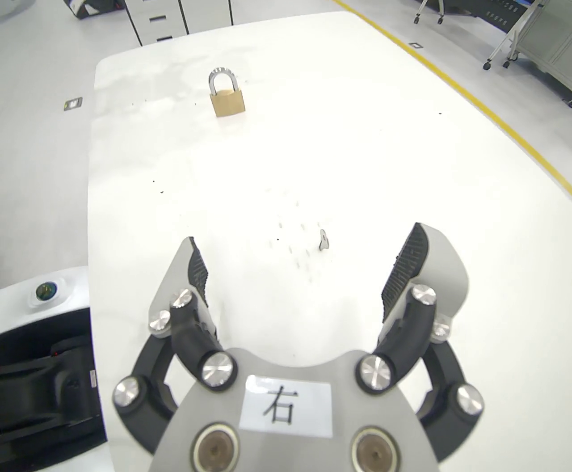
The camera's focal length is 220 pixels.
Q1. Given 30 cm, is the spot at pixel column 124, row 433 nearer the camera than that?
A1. Yes.

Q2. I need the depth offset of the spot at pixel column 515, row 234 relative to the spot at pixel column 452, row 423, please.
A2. ~18 cm.

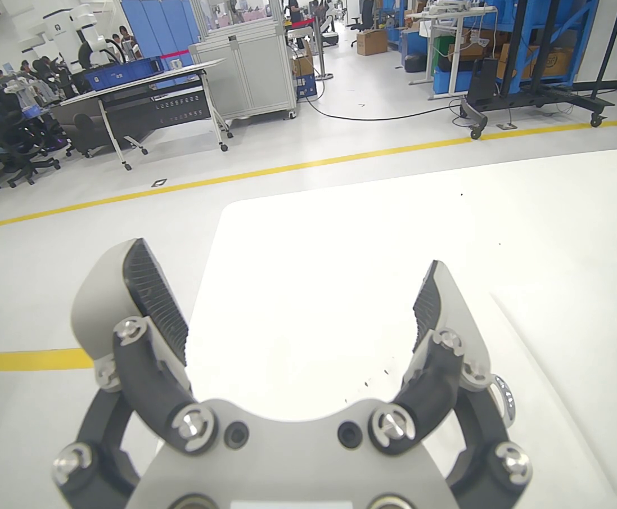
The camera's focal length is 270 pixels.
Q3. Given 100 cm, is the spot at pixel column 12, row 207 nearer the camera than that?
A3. No.

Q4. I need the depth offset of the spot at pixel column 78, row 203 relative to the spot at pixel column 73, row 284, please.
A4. ~72 cm.

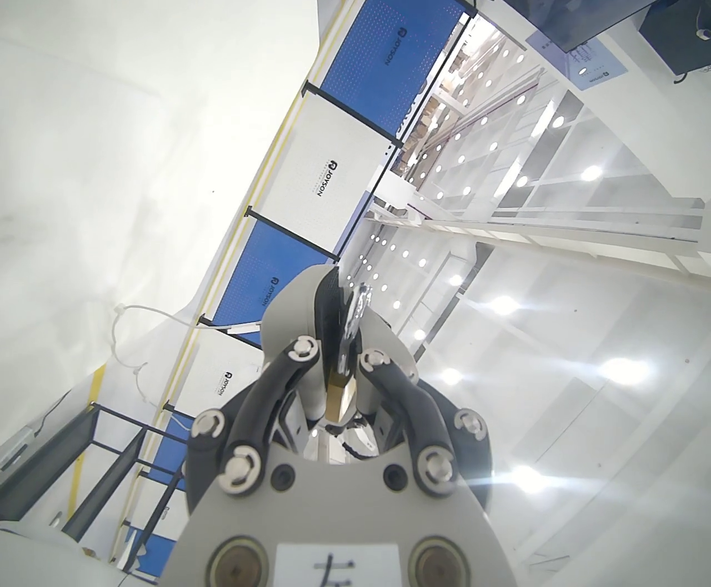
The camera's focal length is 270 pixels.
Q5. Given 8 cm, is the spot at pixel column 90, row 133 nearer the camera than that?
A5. No.

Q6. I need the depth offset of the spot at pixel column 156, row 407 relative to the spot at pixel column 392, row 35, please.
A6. ~99 cm.

